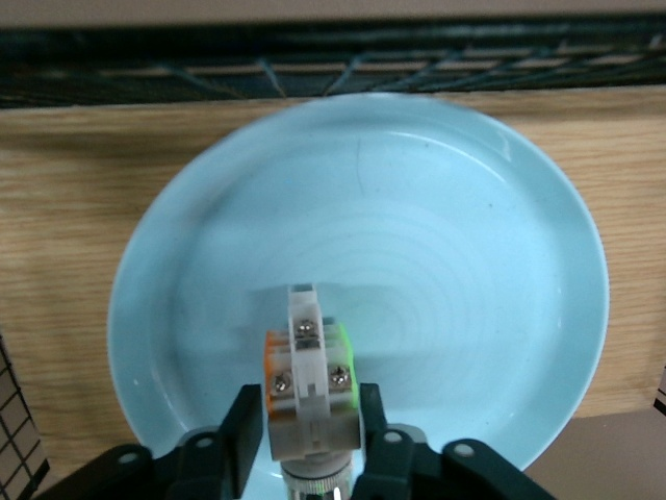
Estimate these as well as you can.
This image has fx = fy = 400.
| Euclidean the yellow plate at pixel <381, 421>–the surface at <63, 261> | no yellow plate in view |
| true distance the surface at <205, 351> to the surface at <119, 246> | 5 cm |
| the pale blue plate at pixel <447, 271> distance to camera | 16 cm |
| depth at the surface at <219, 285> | 15 cm |
